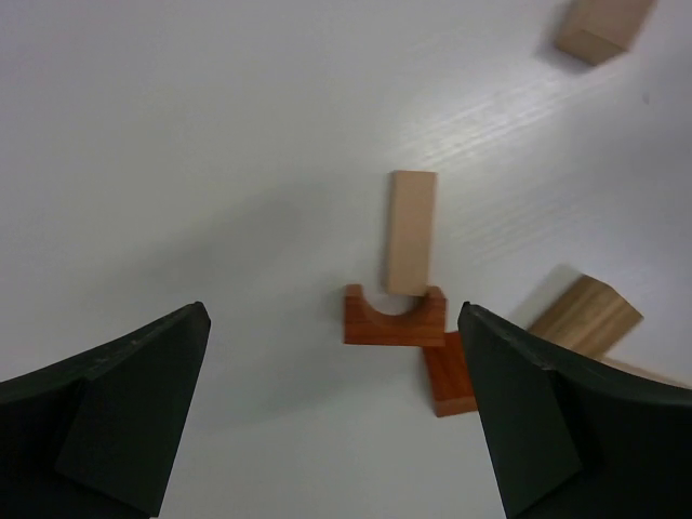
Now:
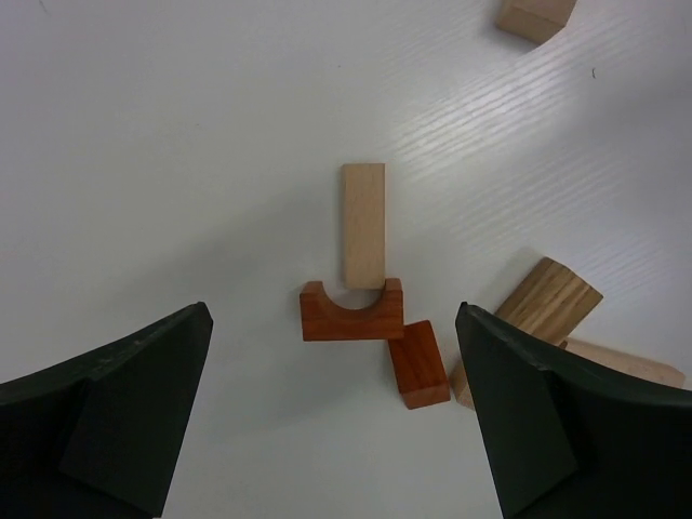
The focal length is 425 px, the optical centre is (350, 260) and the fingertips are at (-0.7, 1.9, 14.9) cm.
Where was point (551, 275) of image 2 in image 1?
[594, 293]
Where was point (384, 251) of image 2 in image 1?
[429, 259]
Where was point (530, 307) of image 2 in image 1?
[570, 324]
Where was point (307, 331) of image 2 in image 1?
[349, 334]
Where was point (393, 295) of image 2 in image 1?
[435, 303]
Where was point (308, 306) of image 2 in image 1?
[352, 309]
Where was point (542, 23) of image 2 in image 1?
[605, 46]
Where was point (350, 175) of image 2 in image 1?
[401, 182]
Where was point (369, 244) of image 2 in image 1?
[414, 251]
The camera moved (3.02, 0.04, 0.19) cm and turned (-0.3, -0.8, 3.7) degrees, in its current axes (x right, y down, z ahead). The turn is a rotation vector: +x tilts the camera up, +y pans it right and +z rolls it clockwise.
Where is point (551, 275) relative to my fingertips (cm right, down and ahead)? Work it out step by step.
In image 1: (594, 293)
Lens distortion: small
Corrected for the turn = (594, 293) rotated by (0.3, 0.8, -3.7) degrees = (603, 275)
Shift in x = 603 - 551 = 52 px
Pixels from centre = 603 - 350 = 253 px
Depth = (focal length * move right - pixels from centre * move ahead) / shift = (425 * 3.02 - 253 * 0.19) / 52 = (1283.5 - 48.07) / 52 = 1235.43 / 52 = 23.8 cm
Right of the camera = (x - centre x) * depth / focal length = (551 - 350) * 23.8 / 425 = 11.3 cm
Down from the camera = (y - centre y) * depth / focal length = (275 - 260) * 23.8 / 425 = 0.8 cm
Offset = (right, down, depth) - fingertips = (11.3, 0.8, 23.8) - (-0.7, 1.9, 14.9) = (12.0, -1.1, 8.9) cm
Between the fingers? no
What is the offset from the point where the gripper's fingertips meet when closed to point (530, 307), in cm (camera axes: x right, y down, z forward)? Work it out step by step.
In image 1: (570, 324)
Lens distortion: small
Corrected for the turn = (570, 324) rotated by (0.3, 0.8, -3.7) degrees = (581, 308)
Shift in x = 581 - 530 = 51 px
Pixels from centre = 581 - 350 = 231 px
Depth = (focal length * move right - pixels from centre * move ahead) / shift = (425 * 3.02 - 231 * 0.19) / 51 = (1283.5 - 43.89) / 51 = 1239.61 / 51 = 24.3 cm
Right of the camera = (x - centre x) * depth / focal length = (530 - 350) * 24.3 / 425 = 10.3 cm
Down from the camera = (y - centre y) * depth / focal length = (307 - 260) * 24.3 / 425 = 2.7 cm
Offset = (right, down, depth) - fingertips = (10.3, 2.7, 24.3) - (-0.7, 1.9, 14.9) = (11.0, 0.8, 9.4) cm
Between the fingers? no
